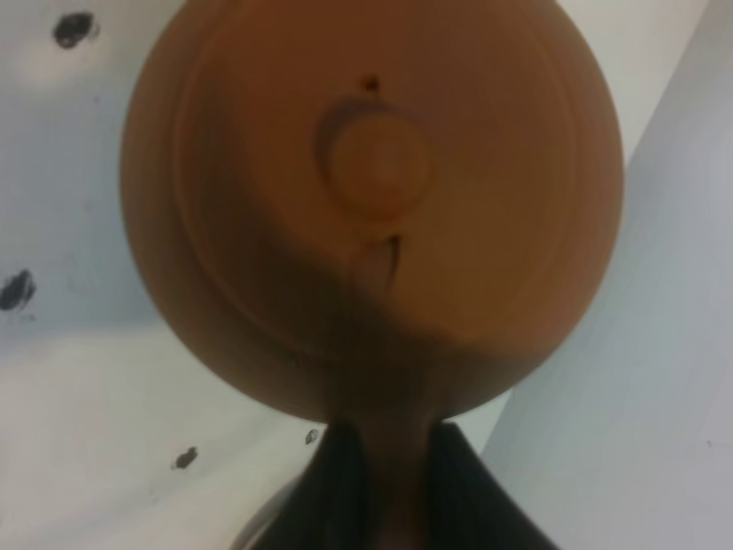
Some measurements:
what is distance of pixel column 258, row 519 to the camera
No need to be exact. 0.33 metres
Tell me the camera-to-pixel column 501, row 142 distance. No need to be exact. 0.13 metres
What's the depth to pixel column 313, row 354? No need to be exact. 0.13 metres
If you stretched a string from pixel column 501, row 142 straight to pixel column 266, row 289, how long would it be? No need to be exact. 0.05 metres
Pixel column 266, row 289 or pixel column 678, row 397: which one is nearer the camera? Pixel column 266, row 289
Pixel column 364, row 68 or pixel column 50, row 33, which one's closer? Pixel column 364, row 68
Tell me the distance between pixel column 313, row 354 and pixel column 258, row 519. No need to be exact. 0.23 metres
